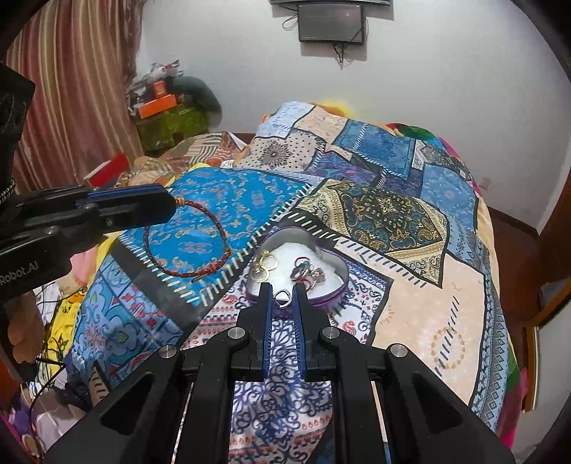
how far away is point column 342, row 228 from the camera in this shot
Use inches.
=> 11.5
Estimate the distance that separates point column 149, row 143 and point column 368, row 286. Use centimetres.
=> 182.2
